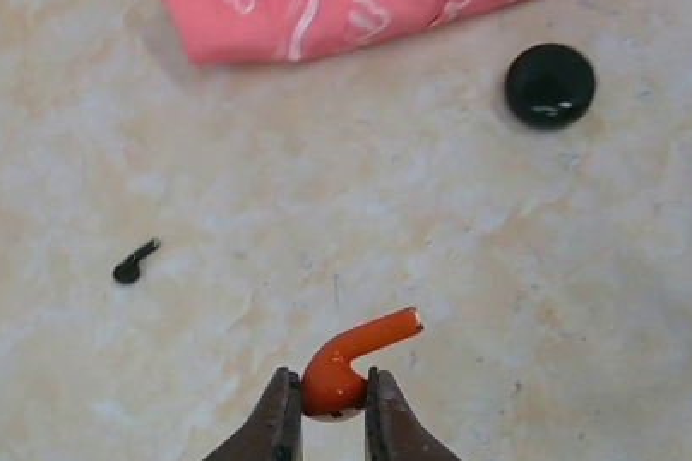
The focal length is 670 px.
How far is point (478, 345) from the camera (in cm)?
34.1
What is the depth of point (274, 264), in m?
0.37
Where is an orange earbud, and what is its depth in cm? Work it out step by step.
Pixel: (329, 379)
Opposite edges: (310, 417), (389, 314)
Apparent size = √((389 - 310)² + (417 - 314)²) = 130 px
True size ≈ 2.7 cm
Distance = focal length × true size / apparent size = 670 × 2.7 / 130 = 13.9 cm
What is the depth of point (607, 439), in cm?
31.9
